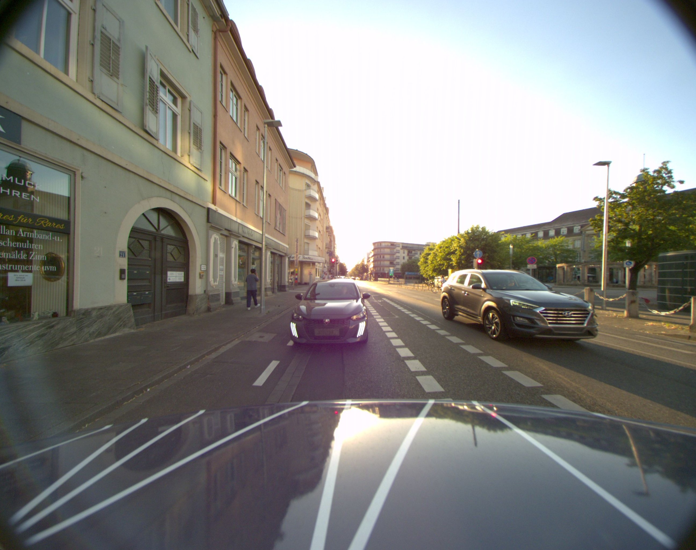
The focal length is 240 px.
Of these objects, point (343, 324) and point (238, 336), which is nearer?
point (343, 324)

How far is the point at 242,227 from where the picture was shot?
1186 centimetres

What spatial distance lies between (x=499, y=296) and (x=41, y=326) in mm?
9512

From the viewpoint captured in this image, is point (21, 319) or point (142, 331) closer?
point (21, 319)

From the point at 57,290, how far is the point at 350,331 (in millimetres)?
5557

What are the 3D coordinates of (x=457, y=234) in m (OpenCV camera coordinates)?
(12.87, -5.10, 29.00)

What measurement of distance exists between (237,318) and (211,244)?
2.90m

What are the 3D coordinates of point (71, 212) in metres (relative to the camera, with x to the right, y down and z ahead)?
(-5.19, -1.21, 4.56)

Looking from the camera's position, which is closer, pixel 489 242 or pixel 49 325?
pixel 49 325

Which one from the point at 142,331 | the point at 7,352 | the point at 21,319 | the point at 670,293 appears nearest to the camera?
the point at 7,352

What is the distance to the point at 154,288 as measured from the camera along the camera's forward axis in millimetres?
6916

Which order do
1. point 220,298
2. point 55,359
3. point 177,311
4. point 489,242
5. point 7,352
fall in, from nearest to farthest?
point 7,352
point 55,359
point 177,311
point 220,298
point 489,242

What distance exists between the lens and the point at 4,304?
4.87 metres

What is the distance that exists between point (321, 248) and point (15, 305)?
139 ft

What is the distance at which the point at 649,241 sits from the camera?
1337cm

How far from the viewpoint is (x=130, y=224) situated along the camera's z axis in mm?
5824

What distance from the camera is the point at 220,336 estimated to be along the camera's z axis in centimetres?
633

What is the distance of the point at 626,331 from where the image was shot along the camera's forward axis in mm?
8195

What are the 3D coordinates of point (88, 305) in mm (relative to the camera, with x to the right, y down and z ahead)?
(-5245, 557, 4909)

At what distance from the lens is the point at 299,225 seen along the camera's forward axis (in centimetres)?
3707

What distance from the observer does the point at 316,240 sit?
40116 millimetres

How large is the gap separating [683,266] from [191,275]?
785 inches

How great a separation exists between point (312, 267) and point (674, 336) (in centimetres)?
3090
